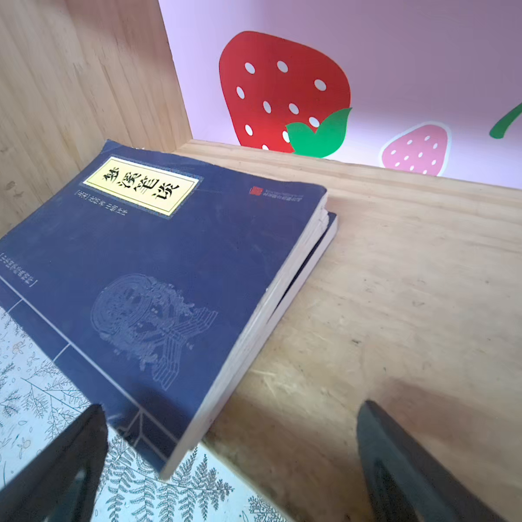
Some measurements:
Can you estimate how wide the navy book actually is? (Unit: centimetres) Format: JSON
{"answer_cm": 13.4}
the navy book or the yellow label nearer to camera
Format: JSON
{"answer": "navy book"}
